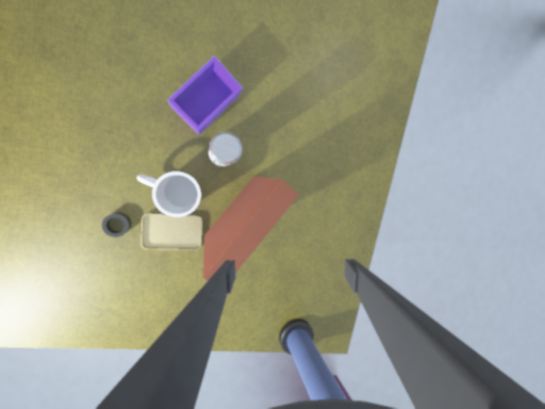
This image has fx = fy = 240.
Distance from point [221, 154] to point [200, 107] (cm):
17 cm
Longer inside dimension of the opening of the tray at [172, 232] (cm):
11 cm
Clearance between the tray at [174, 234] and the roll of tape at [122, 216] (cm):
2 cm
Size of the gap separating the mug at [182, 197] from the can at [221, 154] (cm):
5 cm
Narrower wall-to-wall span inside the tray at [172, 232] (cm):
7 cm
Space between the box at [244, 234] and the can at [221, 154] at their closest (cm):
6 cm
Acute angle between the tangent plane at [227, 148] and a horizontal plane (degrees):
0 deg
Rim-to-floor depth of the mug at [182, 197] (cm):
7 cm
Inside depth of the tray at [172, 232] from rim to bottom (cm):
1 cm
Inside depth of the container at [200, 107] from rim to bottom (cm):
5 cm
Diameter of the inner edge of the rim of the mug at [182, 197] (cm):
7 cm
